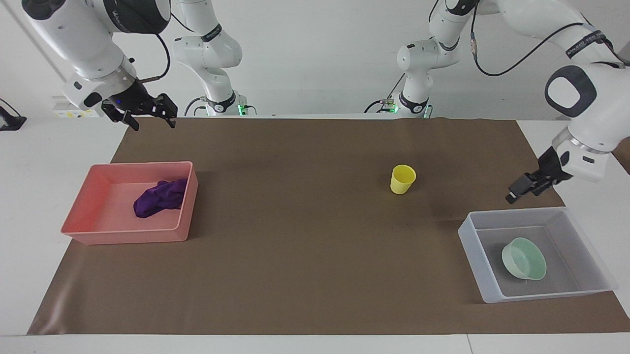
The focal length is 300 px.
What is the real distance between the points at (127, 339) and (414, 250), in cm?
81.5
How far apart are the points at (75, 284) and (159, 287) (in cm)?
23.5
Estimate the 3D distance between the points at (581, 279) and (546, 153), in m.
0.476
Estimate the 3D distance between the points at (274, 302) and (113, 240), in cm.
50.2
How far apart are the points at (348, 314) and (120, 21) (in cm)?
82.1
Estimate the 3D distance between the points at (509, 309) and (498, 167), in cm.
51.3
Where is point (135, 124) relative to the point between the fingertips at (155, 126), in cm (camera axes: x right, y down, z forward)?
-4.0, -0.2, -1.5
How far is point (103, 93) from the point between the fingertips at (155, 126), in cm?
19.3
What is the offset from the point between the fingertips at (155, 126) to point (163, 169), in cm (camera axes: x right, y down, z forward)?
-9.7, 10.3, 23.2
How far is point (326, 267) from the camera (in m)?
0.886
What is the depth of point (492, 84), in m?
1.913
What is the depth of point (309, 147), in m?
1.157
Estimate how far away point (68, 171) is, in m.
1.066
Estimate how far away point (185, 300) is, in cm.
82.5
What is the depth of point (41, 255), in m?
0.888
